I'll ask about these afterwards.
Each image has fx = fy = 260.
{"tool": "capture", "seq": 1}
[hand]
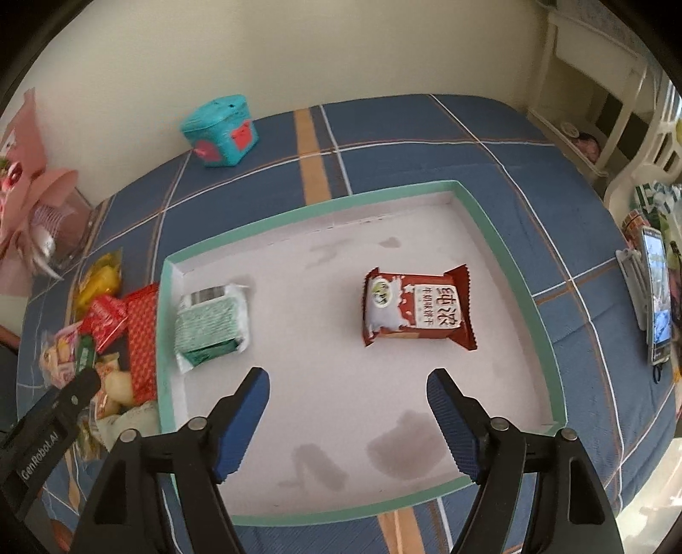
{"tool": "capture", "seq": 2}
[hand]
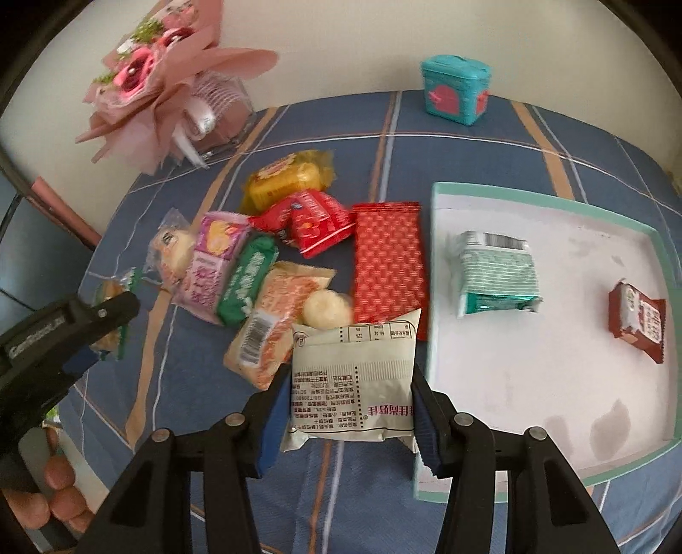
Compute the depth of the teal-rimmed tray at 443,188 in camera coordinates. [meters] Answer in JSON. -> {"answer_m": 0.195}
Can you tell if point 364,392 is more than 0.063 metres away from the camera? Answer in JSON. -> {"answer": true}
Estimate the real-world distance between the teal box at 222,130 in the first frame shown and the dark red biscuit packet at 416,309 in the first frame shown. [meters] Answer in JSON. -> {"answer_m": 0.305}
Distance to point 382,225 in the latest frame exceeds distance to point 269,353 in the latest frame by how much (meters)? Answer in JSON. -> {"answer_m": 0.041}
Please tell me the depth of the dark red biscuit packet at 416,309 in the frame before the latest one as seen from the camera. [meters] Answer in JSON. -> {"answer_m": 0.171}
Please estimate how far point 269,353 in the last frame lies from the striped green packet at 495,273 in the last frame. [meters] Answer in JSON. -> {"answer_m": 0.161}
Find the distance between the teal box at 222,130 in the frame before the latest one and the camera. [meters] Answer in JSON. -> {"answer_m": 0.250}
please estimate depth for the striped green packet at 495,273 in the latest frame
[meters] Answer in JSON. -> {"answer_m": 0.156}
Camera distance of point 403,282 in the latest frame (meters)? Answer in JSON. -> {"answer_m": 0.189}
